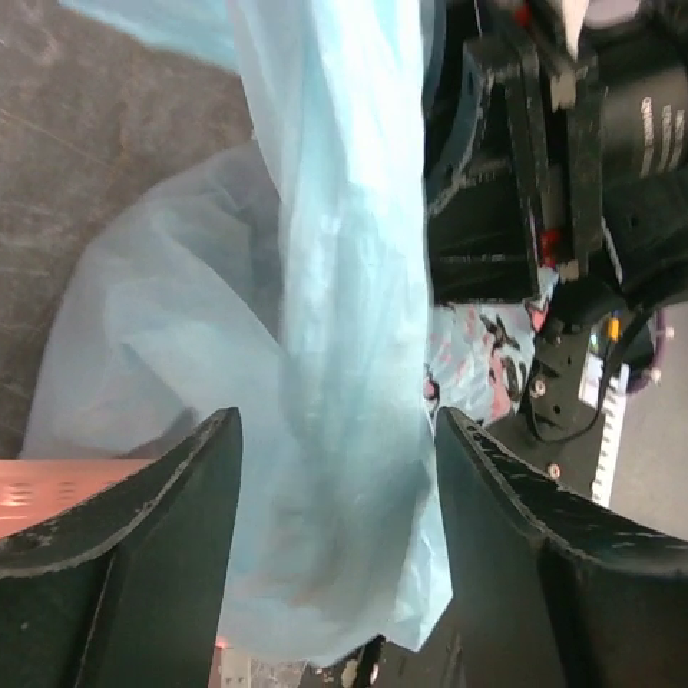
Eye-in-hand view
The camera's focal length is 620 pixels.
> In this image, is the bag near (331, 258) less than 0.02 m from the tips of the fingers?
no
